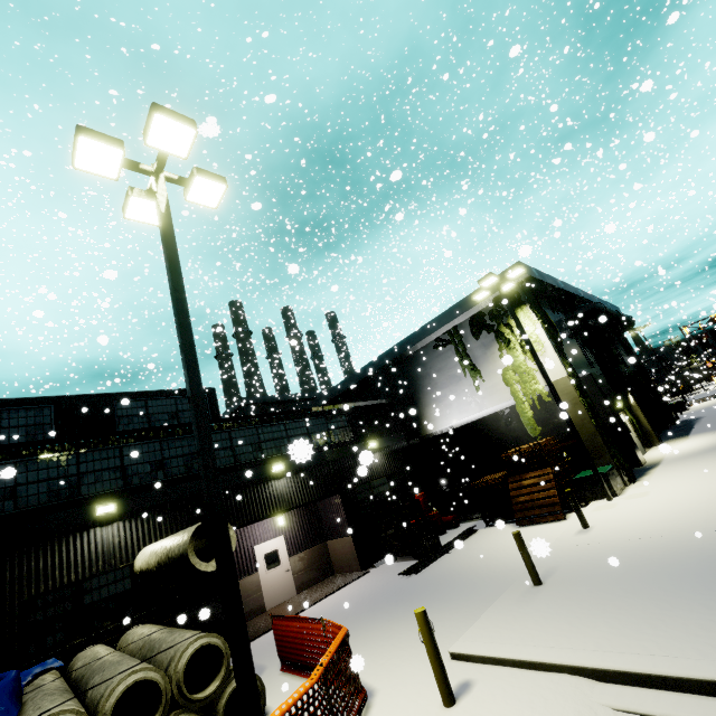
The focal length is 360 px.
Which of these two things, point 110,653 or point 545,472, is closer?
point 110,653

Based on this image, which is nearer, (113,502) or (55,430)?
(113,502)

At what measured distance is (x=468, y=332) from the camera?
20.1 m

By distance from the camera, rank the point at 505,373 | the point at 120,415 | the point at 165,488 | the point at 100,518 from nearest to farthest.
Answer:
the point at 100,518, the point at 165,488, the point at 120,415, the point at 505,373

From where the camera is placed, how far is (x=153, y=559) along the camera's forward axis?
9.59m

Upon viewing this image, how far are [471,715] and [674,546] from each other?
6.12 metres

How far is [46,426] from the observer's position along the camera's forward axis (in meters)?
13.8

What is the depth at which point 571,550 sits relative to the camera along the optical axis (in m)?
9.73

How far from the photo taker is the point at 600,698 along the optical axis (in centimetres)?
480

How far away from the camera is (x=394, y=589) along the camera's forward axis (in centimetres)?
1219

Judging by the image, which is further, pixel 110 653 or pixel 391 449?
pixel 391 449

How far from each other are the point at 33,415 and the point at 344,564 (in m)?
14.3

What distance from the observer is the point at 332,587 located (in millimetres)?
14789

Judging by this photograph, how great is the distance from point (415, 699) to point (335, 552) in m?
12.0

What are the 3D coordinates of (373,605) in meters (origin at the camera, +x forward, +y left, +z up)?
(11.27, -0.48, -7.80)

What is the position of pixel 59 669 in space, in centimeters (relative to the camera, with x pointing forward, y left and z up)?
(930, 774, -809)

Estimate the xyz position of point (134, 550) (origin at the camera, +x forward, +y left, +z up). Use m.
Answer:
(11.33, 7.06, -6.11)

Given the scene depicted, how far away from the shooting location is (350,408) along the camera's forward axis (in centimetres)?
1997

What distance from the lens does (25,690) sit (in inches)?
294

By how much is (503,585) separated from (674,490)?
7.32 metres

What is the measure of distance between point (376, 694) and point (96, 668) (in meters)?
5.77

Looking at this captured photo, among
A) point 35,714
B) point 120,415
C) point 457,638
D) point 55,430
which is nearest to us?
point 35,714

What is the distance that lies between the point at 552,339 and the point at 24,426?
22189 mm
